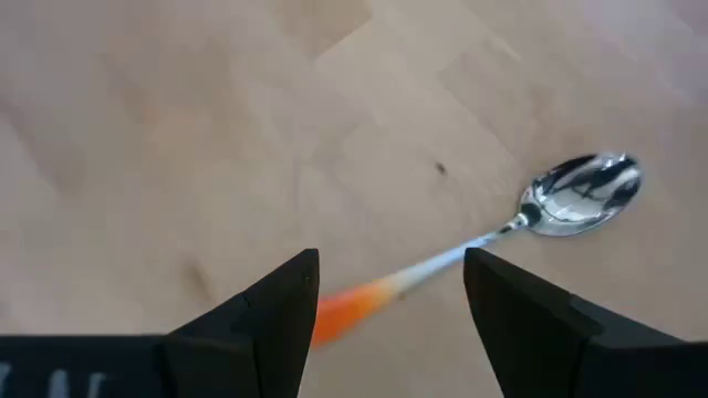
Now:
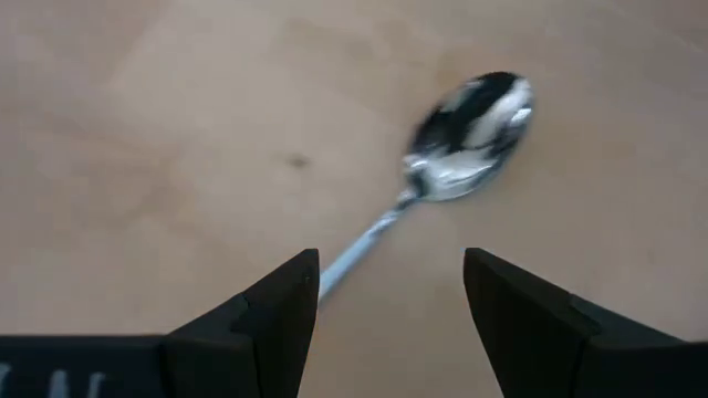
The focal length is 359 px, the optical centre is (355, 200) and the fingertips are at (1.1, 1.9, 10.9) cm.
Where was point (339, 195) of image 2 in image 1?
[463, 205]
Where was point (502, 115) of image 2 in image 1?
[621, 180]
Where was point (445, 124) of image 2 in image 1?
[572, 173]
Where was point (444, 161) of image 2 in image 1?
[562, 202]
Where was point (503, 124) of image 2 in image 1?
[621, 186]
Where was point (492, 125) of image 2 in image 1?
[612, 185]
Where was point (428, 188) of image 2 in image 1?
[540, 221]
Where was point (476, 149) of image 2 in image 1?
[594, 199]
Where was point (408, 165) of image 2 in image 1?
[533, 196]
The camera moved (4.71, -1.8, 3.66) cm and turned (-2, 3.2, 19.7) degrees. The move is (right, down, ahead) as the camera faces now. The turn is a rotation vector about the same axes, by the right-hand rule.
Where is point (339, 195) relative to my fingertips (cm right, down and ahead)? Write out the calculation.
Match in image 1: (463, 205)
Lens distortion: small
Without the rotation = (463, 205) rotated by (2, -3.2, -19.7) degrees = (435, 160)
Parallax in x = 435 - 339 = 96 px
Pixels from centre = 435 - 355 = 80 px
Depth = (focal length · move right - pixels from centre · move ahead) / parallax = (359 · 4.71 - 80 · 3.66) / 96 = (1690.89 - 292.8) / 96 = 1398.09 / 96 = 14.6 cm
Right of the camera = (x - centre x) · depth / focal length = (339 - 355) · 14.6 / 359 = -0.7 cm
Down from the camera = (y - centre y) · depth / focal length = (195 - 200) · 14.6 / 359 = -0.2 cm
Offset = (right, down, depth) - fingertips = (-0.7, -0.2, 14.6) - (1.1, 1.9, 10.9) = (-1.8, -2.1, 3.7) cm
Between the fingers? no
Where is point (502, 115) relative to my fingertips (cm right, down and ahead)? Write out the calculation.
Match in image 1: (621, 180)
Lens distortion: small
Without the rotation = (621, 180) rotated by (2, -3.2, -19.7) degrees = (570, 86)
Parallax in x = 570 - 502 = 68 px
Pixels from centre = 570 - 355 = 215 px
Depth = (focal length · move right - pixels from centre · move ahead) / parallax = (359 · 4.71 - 215 · 3.66) / 68 = (1690.89 - 786.9) / 68 = 903.99 / 68 = 13.3 cm
Right of the camera = (x - centre x) · depth / focal length = (502 - 355) · 13.3 / 359 = 5.4 cm
Down from the camera = (y - centre y) · depth / focal length = (115 - 200) · 13.3 / 359 = -3.1 cm
Offset = (right, down, depth) - fingertips = (5.4, -3.1, 13.3) - (1.1, 1.9, 10.9) = (4.3, -5.0, 2.4) cm
Between the fingers? no
